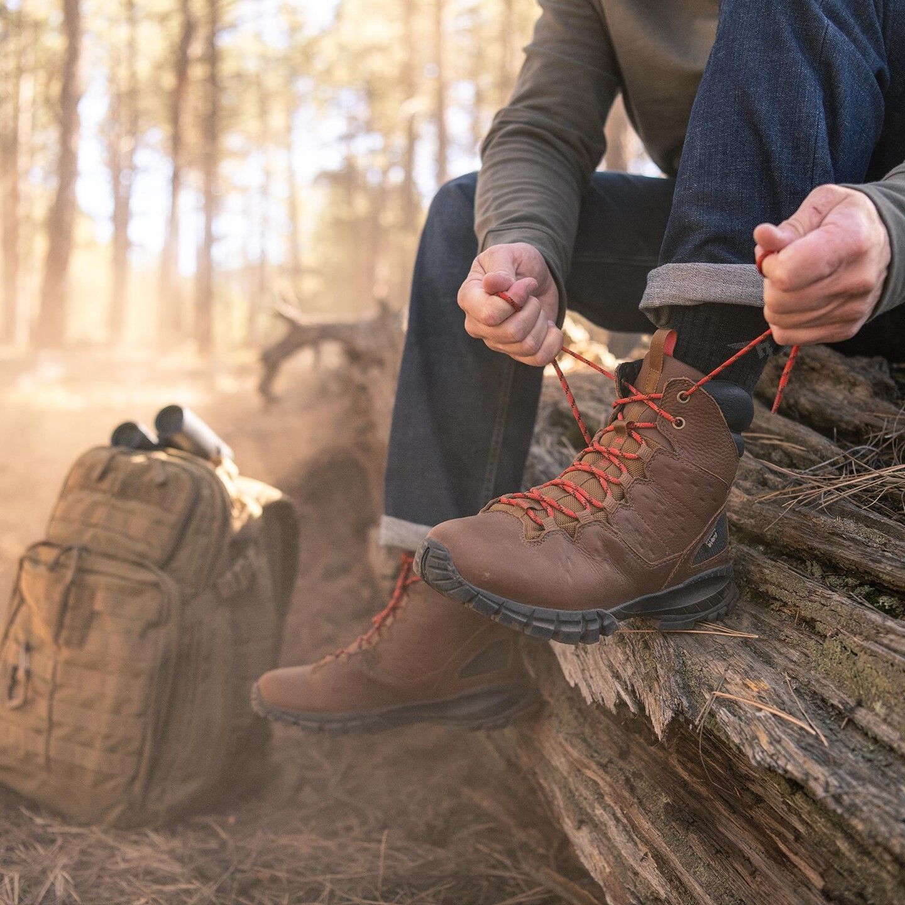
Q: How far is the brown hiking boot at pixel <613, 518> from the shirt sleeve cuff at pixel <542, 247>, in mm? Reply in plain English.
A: Straight line: 299 mm.
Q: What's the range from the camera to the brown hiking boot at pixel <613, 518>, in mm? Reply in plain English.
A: That's 993 mm.
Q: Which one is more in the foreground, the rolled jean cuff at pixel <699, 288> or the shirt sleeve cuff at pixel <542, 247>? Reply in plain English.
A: The rolled jean cuff sits closer.
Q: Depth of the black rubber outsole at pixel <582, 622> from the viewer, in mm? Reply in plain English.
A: 963 mm.
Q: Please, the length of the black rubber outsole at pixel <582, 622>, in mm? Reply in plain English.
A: Somewhere around 284 mm.
